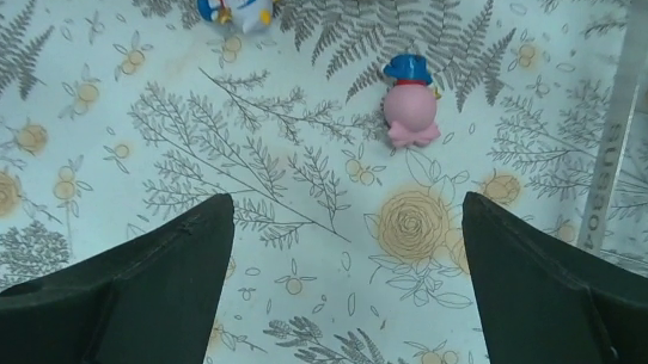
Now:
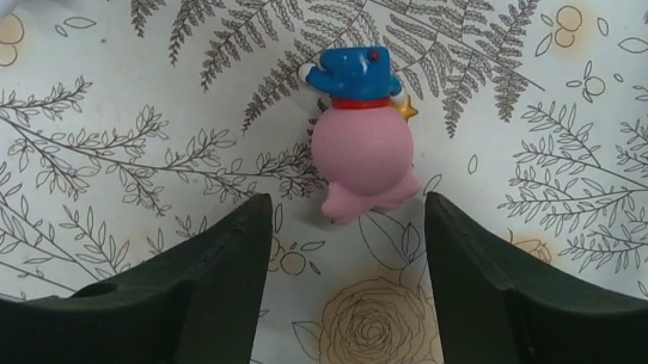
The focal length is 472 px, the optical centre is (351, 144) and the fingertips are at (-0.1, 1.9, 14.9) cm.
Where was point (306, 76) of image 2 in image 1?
[383, 69]
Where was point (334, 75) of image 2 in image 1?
[396, 68]
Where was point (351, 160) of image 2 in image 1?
[404, 109]
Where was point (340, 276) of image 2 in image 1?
[393, 187]
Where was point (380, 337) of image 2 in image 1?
[415, 228]
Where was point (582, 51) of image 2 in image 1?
[535, 69]
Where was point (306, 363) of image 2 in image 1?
[370, 240]
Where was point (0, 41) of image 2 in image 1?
[228, 50]
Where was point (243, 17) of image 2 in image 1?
[350, 43]
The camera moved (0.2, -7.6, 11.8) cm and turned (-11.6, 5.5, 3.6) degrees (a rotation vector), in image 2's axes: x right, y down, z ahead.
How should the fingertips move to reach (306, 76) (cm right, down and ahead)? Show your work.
Match in image 1: (383, 69)
Lens distortion: small
Corrected for the turn = (383, 69) rotated by (11.6, -5.5, -3.6) degrees = (330, -34)
Parallax in y = -34 - 76 = -110 px
Pixels from centre = -34 - 144 = -178 px
Depth = (focal length * move down - pixels from centre * move ahead) / parallax = (472 * (-7.6) - (-178) * 11.8) / (-110) = (-3587.2 - (-2100.4)) / (-110) = -1486.8 / (-110) = 13.5 cm
Right of the camera = (x - centre x) * depth / focal length = (306 - 351) * 13.5 / 472 = -1.3 cm
Down from the camera = (y - centre y) * depth / focal length = (76 - 144) * 13.5 / 472 = -1.9 cm
From the fingertips = (right, down, depth) - fingertips = (-1.3, -1.9, 13.5) - (-0.1, 1.9, 14.9) = (-1.2, -3.8, -1.4) cm
If I closed now, would that point be between the fingertips? no
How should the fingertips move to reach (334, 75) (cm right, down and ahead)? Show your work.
Match in image 1: (396, 68)
Lens distortion: small
Corrected for the turn = (396, 68) rotated by (11.6, -5.5, -3.6) degrees = (343, -36)
Parallax in y = -36 - 75 = -111 px
Pixels from centre = -36 - 144 = -180 px
Depth = (focal length * move down - pixels from centre * move ahead) / parallax = (472 * (-7.6) - (-180) * 11.8) / (-111) = (-3587.2 - (-2124)) / (-111) = -1463.2 / (-111) = 13.2 cm
Right of the camera = (x - centre x) * depth / focal length = (334 - 351) * 13.2 / 472 = -0.5 cm
Down from the camera = (y - centre y) * depth / focal length = (75 - 144) * 13.2 / 472 = -1.9 cm
From the fingertips = (right, down, depth) - fingertips = (-0.5, -1.9, 13.2) - (-0.1, 1.9, 14.9) = (-0.4, -3.8, -1.7) cm
If I closed now, would that point be between the fingertips? no
